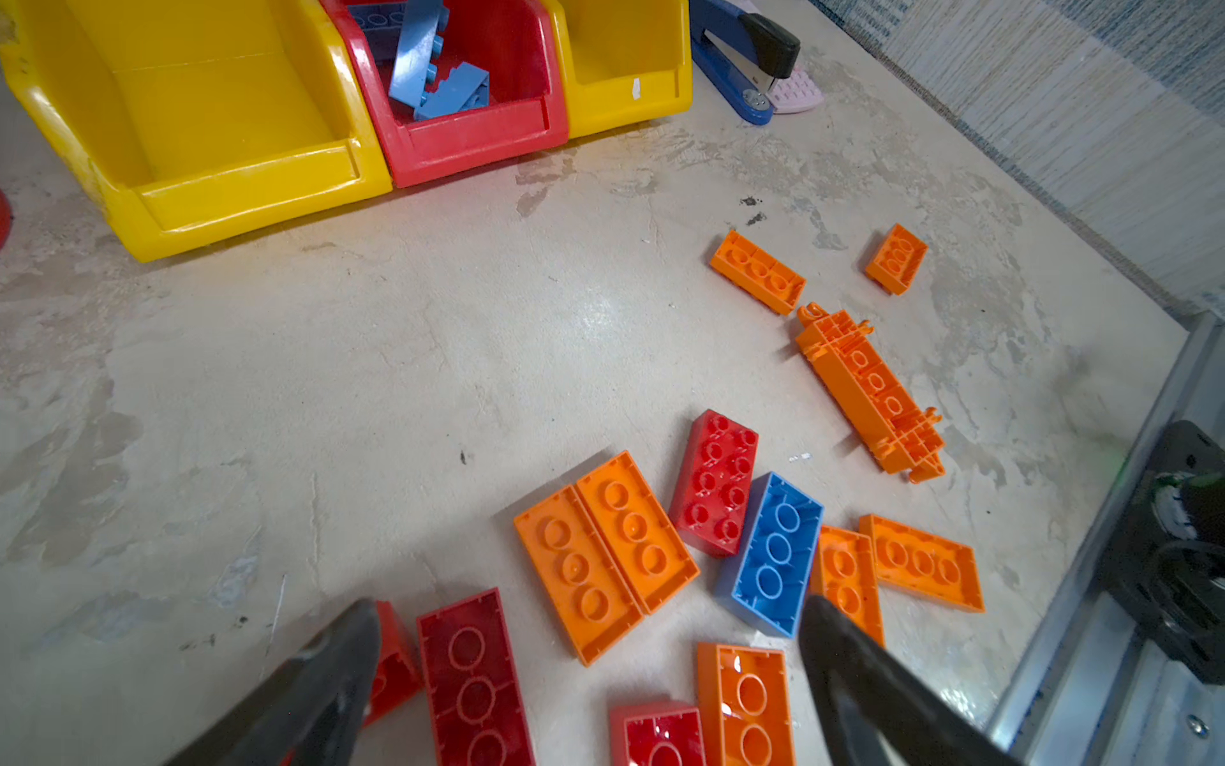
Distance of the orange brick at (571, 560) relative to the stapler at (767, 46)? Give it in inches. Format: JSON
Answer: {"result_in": 16.4}
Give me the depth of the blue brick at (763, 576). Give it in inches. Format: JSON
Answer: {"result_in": 8.2}
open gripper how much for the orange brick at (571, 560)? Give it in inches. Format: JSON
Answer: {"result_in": 1.3}
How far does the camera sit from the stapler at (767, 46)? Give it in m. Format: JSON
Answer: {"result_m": 0.369}
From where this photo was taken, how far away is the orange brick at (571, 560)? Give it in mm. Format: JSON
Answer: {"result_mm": 197}
